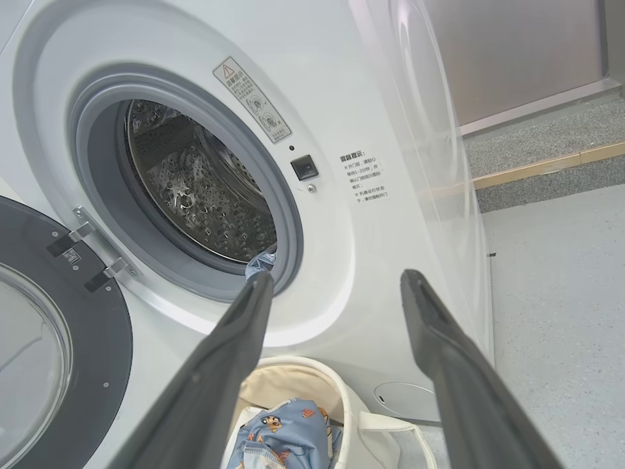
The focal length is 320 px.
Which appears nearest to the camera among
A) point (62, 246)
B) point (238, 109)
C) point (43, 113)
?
point (238, 109)

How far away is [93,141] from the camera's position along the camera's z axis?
1.419 feet

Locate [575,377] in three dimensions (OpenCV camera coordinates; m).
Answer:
(0.434, 0.238, 0.488)

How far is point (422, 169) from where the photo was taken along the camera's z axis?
1.016 ft

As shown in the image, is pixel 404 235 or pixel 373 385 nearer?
pixel 404 235

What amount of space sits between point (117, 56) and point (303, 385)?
0.498 m

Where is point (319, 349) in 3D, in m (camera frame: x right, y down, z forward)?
(0.010, 0.173, 0.484)

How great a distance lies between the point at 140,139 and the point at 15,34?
21.4cm

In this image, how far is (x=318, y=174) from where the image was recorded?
322mm

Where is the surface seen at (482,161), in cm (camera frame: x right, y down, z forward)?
(51.9, -22.5, 94.4)

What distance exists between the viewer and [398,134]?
0.866ft

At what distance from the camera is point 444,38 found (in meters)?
0.975

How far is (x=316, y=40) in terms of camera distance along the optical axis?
0.235 meters

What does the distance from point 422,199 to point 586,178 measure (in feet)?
2.780

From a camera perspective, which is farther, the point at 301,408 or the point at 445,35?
the point at 445,35

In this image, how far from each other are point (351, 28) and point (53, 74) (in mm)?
362

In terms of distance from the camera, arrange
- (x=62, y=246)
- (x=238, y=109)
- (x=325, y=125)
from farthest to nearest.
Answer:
(x=62, y=246) > (x=238, y=109) > (x=325, y=125)

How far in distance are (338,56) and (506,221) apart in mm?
830

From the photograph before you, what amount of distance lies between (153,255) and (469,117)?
3.554 feet

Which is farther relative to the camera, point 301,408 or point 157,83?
point 301,408

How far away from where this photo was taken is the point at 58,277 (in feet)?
1.604

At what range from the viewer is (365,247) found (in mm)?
331

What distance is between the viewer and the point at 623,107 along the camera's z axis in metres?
0.853
